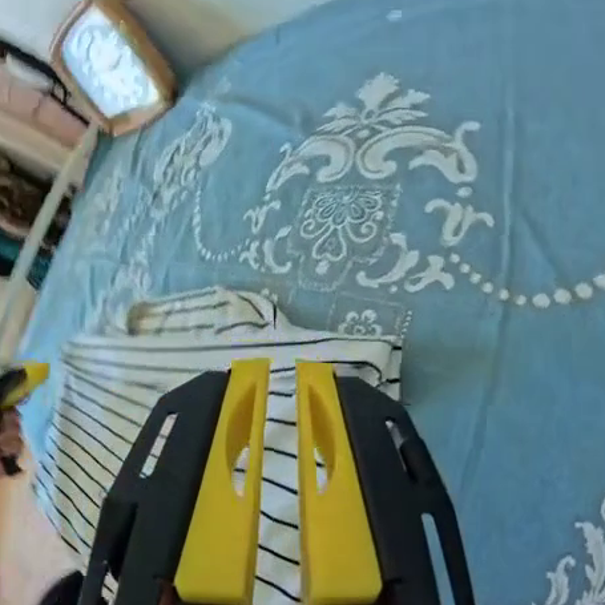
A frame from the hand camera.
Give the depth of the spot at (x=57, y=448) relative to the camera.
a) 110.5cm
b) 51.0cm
b
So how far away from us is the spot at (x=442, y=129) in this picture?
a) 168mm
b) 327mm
b
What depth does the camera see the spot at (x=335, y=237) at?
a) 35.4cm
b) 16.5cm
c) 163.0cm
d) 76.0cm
a
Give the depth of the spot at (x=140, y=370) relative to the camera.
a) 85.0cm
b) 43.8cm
b
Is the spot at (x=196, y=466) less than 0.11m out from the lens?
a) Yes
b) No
a
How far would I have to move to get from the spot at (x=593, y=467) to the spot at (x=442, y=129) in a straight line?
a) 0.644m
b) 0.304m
b
